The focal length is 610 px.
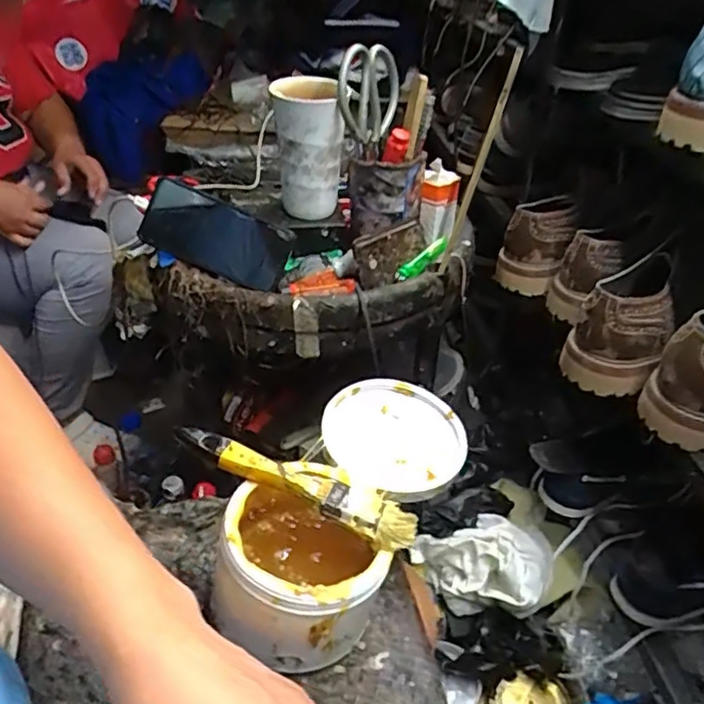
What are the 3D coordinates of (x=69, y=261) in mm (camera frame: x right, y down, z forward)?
(-469, -150, 1015)

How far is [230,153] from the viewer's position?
4.458ft

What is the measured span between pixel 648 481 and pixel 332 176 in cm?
51.6

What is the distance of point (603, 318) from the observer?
0.55 metres

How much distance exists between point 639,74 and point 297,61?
953 mm

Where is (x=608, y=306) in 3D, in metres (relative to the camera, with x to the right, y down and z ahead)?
(0.227, -0.041, 0.542)

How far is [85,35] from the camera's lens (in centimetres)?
137.6

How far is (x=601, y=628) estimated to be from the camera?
0.74m

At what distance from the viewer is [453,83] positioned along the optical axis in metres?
1.11

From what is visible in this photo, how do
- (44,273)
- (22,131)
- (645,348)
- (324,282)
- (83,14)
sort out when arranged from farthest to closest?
(83,14) > (22,131) > (44,273) > (324,282) > (645,348)

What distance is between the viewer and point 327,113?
0.65 m

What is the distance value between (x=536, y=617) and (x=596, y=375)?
385mm

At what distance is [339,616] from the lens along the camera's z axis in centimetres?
34.9

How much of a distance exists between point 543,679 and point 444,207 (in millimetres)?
593

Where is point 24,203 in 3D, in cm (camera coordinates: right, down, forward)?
(-52.2, -23.6, 97.4)

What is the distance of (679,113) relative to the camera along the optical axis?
0.46m

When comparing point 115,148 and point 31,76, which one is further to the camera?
point 115,148

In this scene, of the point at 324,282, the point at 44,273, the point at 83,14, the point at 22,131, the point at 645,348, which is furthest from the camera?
the point at 83,14

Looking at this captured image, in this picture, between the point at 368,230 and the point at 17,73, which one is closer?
the point at 368,230

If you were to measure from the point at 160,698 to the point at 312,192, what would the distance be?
54.1 cm

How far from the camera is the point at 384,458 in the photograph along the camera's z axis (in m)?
0.45

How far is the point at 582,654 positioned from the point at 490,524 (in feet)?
0.60

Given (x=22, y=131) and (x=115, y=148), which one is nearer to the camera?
(x=22, y=131)
